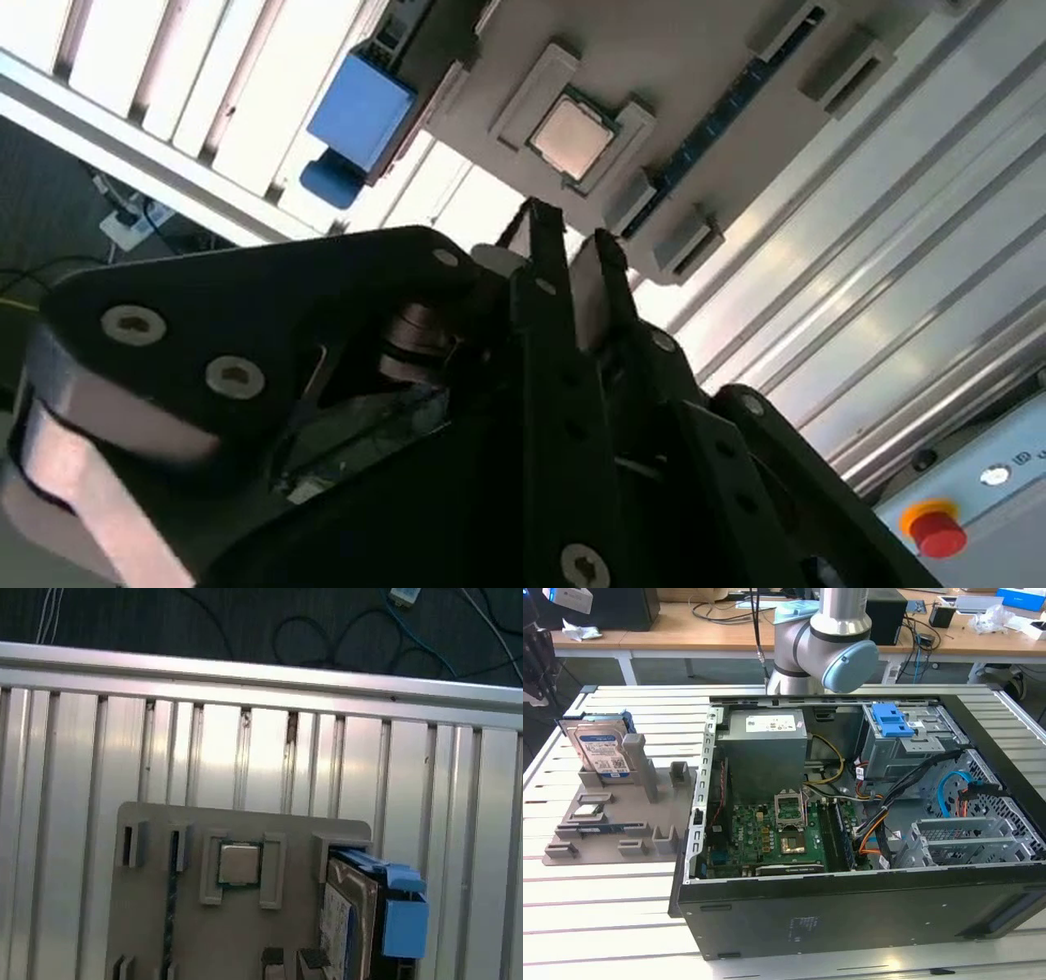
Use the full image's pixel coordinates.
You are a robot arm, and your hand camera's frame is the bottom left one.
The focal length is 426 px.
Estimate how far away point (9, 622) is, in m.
1.19
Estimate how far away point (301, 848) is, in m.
0.35
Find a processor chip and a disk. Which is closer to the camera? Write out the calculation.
Processor chip: pixel (239, 862), depth: about 33.6 cm
Disk: pixel (342, 917), depth: about 25.8 cm
Compare the depths: 25.8 < 33.6
Closer to the camera: disk
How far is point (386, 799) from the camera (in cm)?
35.8
